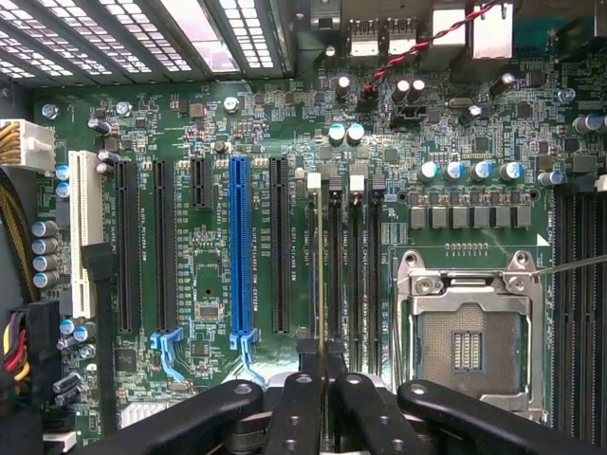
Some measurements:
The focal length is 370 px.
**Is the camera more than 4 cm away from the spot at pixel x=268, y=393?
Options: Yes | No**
Yes

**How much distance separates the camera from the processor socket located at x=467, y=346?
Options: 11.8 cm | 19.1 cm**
19.1 cm

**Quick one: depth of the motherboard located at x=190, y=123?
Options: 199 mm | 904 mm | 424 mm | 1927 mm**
199 mm

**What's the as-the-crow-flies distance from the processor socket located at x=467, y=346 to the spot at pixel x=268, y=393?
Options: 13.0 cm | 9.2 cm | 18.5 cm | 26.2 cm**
13.0 cm

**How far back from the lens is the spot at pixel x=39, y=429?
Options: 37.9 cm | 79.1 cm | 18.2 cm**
18.2 cm

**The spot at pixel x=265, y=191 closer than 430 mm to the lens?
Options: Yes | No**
Yes

